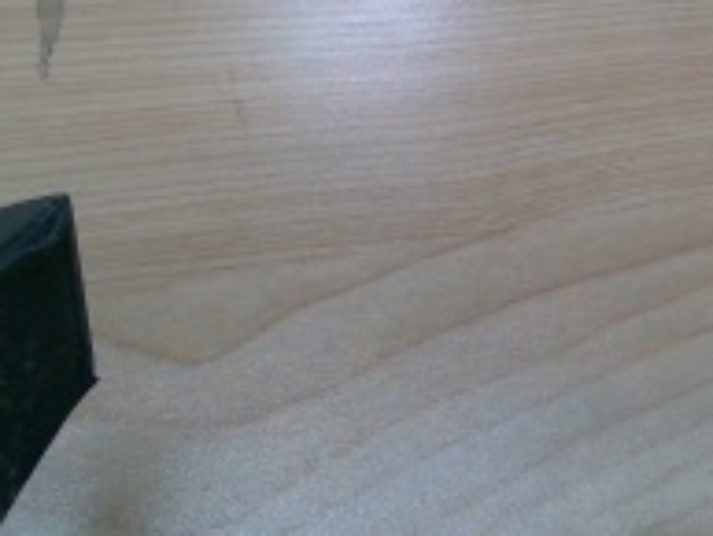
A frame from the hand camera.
Prompt: What's the 3D distance point column 629, row 72 to point column 349, row 60 (cm)?
Response: 6.0 cm

Prompt: At what distance from the camera does point column 533, row 441 appear (cm)?
Response: 12.0 cm

Prompt: Could you work out the distance between point column 615, row 127 and point column 681, row 386 (cm)?
Response: 5.6 cm

